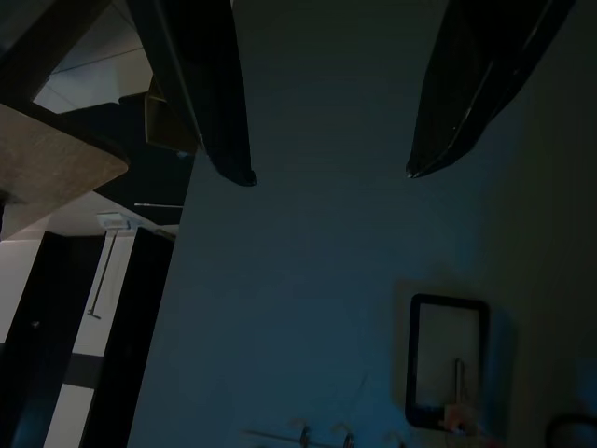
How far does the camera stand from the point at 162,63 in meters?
0.07

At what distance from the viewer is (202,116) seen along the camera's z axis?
7.7cm

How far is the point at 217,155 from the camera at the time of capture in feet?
0.29

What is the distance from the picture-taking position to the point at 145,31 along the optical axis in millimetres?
65

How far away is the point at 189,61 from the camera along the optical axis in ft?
0.22

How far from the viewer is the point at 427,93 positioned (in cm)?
9.5

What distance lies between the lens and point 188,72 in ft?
0.22

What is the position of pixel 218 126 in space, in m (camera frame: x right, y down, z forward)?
(-0.017, -0.019, 0.079)

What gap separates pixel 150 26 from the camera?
0.06m

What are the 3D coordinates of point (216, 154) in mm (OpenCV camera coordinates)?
(-19, -15, 89)

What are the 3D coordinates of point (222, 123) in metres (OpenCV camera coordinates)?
(-0.016, -0.020, 0.079)

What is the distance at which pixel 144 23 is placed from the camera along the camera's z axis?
6.5 cm
